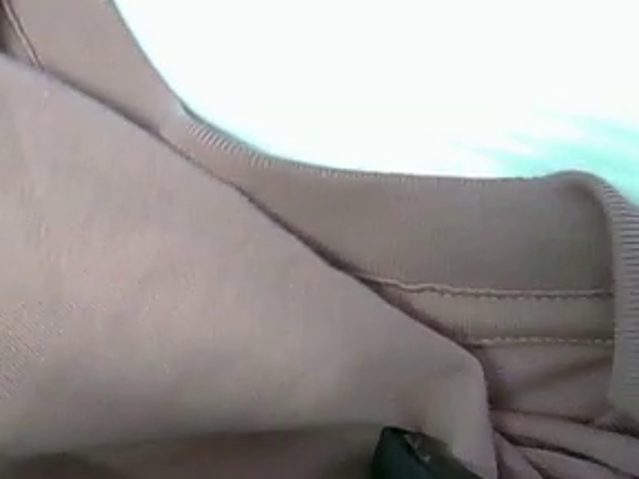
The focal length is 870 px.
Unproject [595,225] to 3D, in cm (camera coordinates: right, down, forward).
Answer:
(4.0, -0.2, 13.5)

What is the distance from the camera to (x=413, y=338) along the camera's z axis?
0.136 m

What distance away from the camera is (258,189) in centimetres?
14.8

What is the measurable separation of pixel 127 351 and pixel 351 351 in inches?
1.39

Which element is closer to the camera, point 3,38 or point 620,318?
point 620,318

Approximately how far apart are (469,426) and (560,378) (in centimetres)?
1.6

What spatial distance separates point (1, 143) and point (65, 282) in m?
0.028

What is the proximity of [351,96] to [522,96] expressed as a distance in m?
0.027

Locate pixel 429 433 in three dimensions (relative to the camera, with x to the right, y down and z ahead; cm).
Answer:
(1.7, 3.0, 13.6)

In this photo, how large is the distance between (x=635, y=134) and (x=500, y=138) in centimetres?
1.9

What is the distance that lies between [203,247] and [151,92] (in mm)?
31

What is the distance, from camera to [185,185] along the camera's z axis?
0.145m

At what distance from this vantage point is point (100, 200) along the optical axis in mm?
143

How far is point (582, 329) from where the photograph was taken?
5.35 inches

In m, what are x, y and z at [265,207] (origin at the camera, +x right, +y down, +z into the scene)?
(-0.009, -0.005, 0.148)

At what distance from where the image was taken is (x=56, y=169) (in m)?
0.145

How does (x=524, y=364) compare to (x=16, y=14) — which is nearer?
(x=524, y=364)

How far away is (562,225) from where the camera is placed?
13.6 centimetres

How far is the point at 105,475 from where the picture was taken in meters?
0.144

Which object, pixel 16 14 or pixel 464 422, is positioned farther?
pixel 16 14

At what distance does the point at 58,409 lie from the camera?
13.9cm
